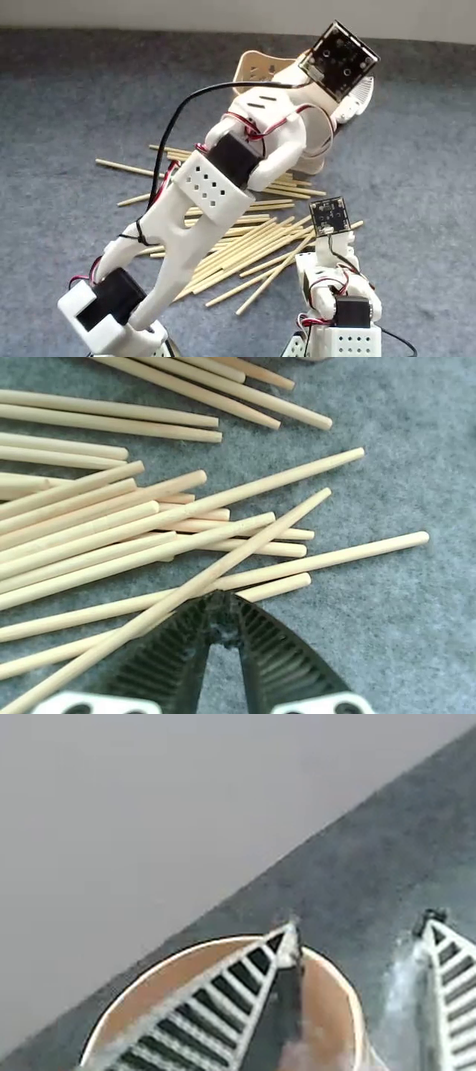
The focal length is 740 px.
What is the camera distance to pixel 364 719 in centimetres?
54.5

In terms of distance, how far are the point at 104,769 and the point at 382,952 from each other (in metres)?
0.20

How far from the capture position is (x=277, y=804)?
0.53m

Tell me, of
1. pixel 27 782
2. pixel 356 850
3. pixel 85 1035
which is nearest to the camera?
pixel 27 782

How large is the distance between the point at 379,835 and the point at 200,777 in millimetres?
152

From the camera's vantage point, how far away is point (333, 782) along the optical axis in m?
0.55

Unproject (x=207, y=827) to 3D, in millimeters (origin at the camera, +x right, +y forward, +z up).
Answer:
(-20, 501, 44)

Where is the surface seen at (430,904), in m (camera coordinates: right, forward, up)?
(0.127, 0.485, -0.009)

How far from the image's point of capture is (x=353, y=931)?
48.6cm

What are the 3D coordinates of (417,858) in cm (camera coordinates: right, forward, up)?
(12.7, 52.1, 2.4)

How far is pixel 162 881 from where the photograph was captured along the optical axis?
1.638 ft

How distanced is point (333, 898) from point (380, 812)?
9.9 cm

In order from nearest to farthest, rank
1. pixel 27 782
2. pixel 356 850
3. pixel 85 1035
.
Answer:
pixel 27 782
pixel 85 1035
pixel 356 850

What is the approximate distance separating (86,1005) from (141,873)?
9.1 cm

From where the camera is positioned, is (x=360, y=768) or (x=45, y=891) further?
(x=360, y=768)

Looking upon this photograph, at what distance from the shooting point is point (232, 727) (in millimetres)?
476

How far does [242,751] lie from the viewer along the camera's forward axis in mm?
489

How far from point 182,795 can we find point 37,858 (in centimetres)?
9.6

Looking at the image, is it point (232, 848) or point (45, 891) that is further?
point (232, 848)

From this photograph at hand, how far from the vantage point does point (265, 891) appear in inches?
21.11

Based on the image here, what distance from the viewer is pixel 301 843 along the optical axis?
56.4 cm

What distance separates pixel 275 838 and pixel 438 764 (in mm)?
164

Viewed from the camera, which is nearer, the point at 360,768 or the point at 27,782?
the point at 27,782
